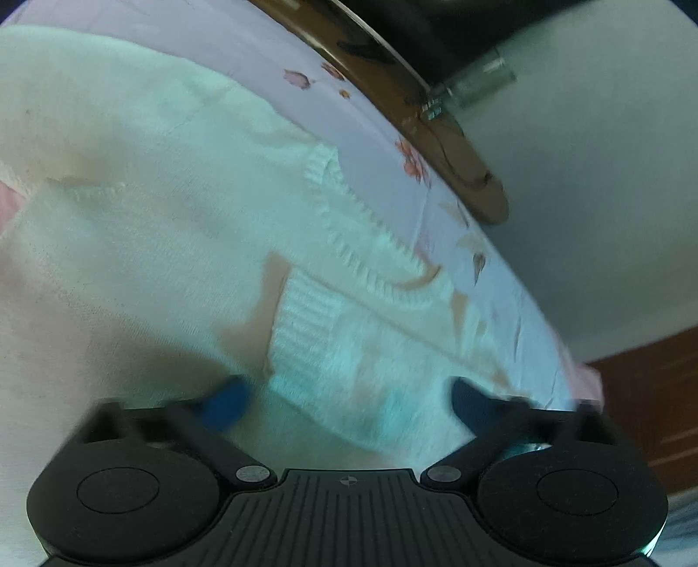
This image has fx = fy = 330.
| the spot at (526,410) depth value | 8.8 cm |
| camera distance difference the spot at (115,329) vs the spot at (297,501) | 5.5 cm |
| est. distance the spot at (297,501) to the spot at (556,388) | 63.2 cm |
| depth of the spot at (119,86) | 13.1 cm |
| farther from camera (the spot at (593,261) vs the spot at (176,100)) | The spot at (593,261) |
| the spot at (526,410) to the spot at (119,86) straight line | 26.5 cm |
